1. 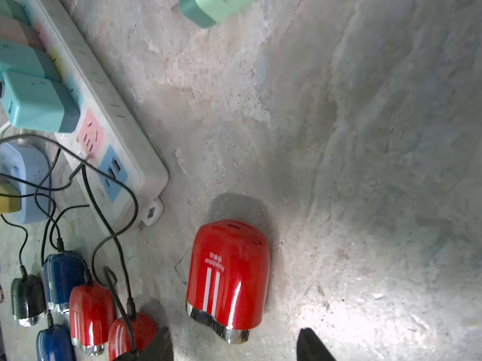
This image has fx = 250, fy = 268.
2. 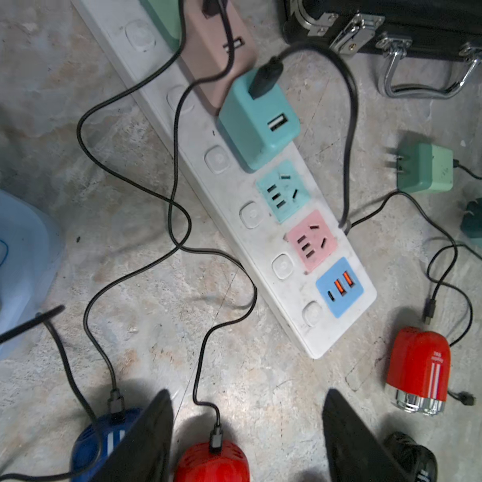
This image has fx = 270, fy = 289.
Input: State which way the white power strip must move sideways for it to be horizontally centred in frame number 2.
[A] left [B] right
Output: [B]
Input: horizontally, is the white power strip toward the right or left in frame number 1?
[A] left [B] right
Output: [A]
